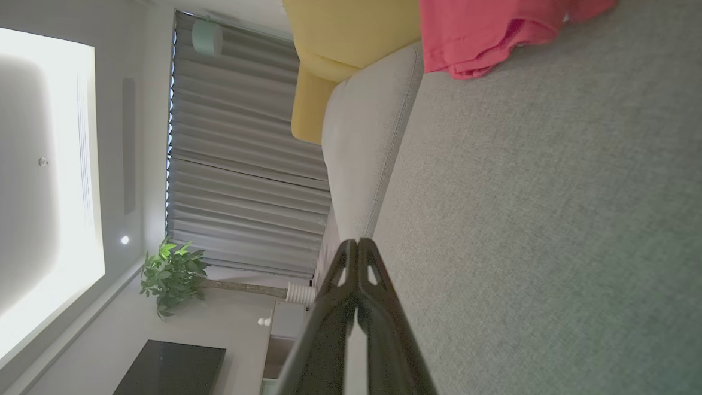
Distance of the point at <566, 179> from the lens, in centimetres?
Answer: 13.8 cm.
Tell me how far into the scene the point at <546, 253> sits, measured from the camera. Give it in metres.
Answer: 0.139 m.
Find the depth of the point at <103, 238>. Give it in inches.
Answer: 119.7 in.
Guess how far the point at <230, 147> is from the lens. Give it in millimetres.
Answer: 3628 mm.
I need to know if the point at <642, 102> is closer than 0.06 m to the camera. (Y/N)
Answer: N.
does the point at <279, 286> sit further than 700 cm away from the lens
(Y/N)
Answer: N.
